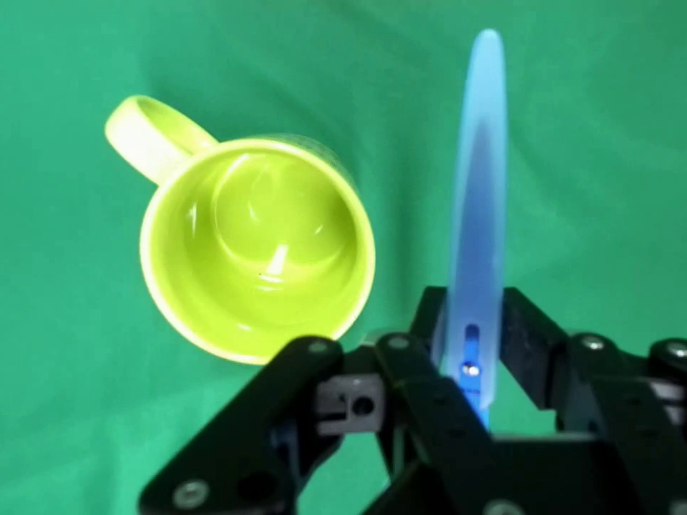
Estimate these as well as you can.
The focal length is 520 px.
Which of pixel (x=422, y=138) and pixel (x=474, y=99) is the camera farther from? Return JSON.
=> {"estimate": "pixel (x=422, y=138)"}
Which of pixel (x=522, y=29) and pixel (x=645, y=440) is the camera farther from? Return JSON.
=> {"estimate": "pixel (x=522, y=29)"}
Which of pixel (x=184, y=488) and pixel (x=628, y=172) is the camera farther from? Return JSON.
=> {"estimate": "pixel (x=628, y=172)"}
What distance separates pixel (x=354, y=23) from the camera (cm)? Return JSON.
=> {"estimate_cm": 26.4}
Estimate, in the real 3D scene, the distance from pixel (x=184, y=488) to pixel (x=422, y=138). Report lengths in cm. Return JSON.
=> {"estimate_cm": 22.9}
